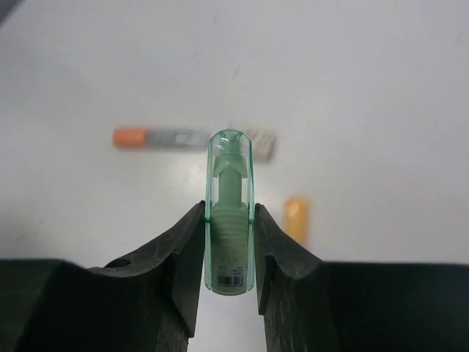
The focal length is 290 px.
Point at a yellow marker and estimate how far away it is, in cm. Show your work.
Location: (295, 208)
Edge pixels: (283, 220), (308, 221)
Size in the image = √((308 - 283)² + (221 - 220)²) = 25 px
Actual size ≈ 2.8 cm
Depth = focal length · actual size / size in the image = 290 · 2.8 / 25 = 32.5 cm
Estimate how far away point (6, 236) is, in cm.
35.0
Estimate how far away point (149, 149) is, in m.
0.355
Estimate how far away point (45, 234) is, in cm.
34.5
